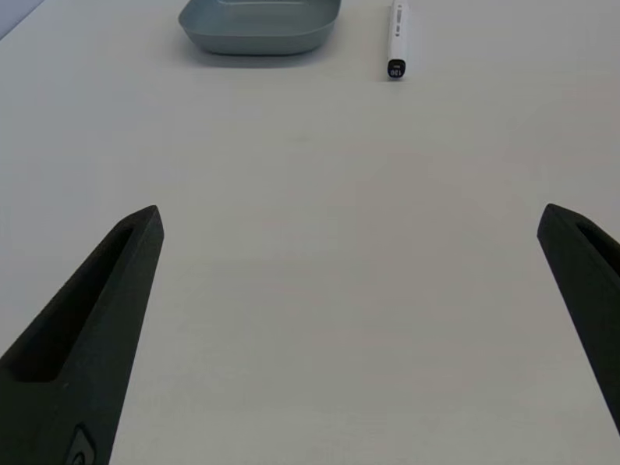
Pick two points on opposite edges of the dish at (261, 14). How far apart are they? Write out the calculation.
Actual span ≈ 13.6 cm
Edges: (178, 17), (337, 17)
Span in pixels = 337 − 178 = 159 px
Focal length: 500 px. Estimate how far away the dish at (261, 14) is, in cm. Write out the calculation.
Distance from the camera = focal length × actual span ÷ span in pixels = 500 × 13.6 ÷ 159 = 42.8 cm
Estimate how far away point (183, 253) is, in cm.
25.5
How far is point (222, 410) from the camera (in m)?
0.19
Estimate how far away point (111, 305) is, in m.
0.09
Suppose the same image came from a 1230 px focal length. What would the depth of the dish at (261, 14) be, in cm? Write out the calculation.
Distance from the camera = focal length × actual span ÷ span in pixels = 1230 × 13.6 ÷ 159 = 105.2 cm
